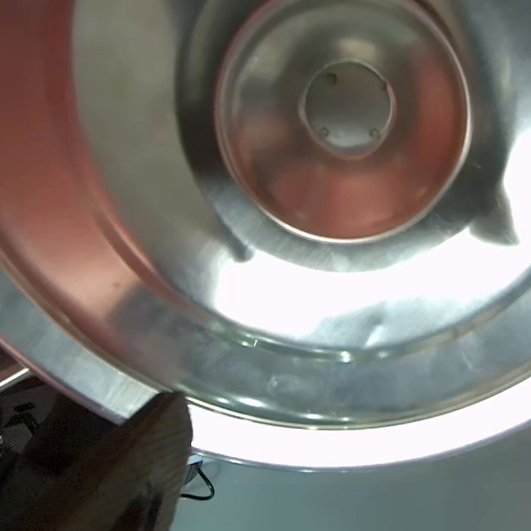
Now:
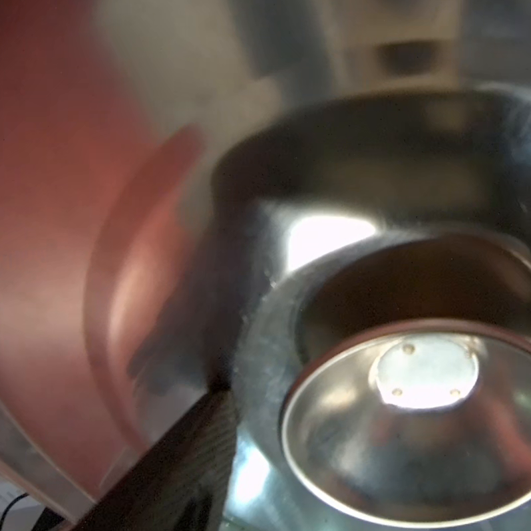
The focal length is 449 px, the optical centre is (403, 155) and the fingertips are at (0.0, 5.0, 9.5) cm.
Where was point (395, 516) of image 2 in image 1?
[346, 236]
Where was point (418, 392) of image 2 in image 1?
[344, 133]
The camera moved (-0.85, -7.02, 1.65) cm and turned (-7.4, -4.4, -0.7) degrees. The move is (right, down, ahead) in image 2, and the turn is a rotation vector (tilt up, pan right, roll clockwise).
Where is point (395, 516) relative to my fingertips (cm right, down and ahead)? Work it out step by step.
Same point in image 1: (346, 236)
Lens distortion: small
With the camera's turn undone = (346, 236) rotated by (7.4, 4.4, 0.7) degrees = (381, 176)
Disparity in y = 176 - 516 = -340 px
Pixels from centre = 176 - 155 = 21 px
Depth = (focal length × move down - pixels from centre × move ahead) / disparity = (449 × (-7.02) - 21 × 1.65) / (-340) = (-3151.98 - 34.65) / (-340) = -3186.63 / (-340) = 9.4 cm
Right of the camera ≈ -0.2 cm
Down from the camera ≈ 7.1 cm
From the fingertips = (right, down, depth) - fingertips = (-0.2, 7.1, 9.4) - (0.0, 5.0, 9.5) = (-0.2, 2.1, -0.1) cm
Between the fingers? maybe
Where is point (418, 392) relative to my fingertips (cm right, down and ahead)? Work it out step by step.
Same point in image 1: (344, 133)
Lens distortion: small
With the camera's turn undone = (344, 133) rotated by (7.4, 4.4, 0.7) degrees = (379, 74)
Disparity in y = 74 - 392 = -318 px
Pixels from centre = 74 - 155 = -81 px
Depth = (focal length × move down - pixels from centre × move ahead) / disparity = (449 × (-7.02) - (-81) × 1.65) / (-318) = (-3151.98 - (-133.65)) / (-318) = -3018.33 / (-318) = 9.5 cm
Right of the camera ≈ 0.3 cm
Down from the camera ≈ 4.7 cm
From the fingertips = (right, down, depth) - fingertips = (0.3, 4.7, 9.5) - (0.0, 5.0, 9.5) = (0.3, -0.3, 0.0) cm
Between the fingers? yes
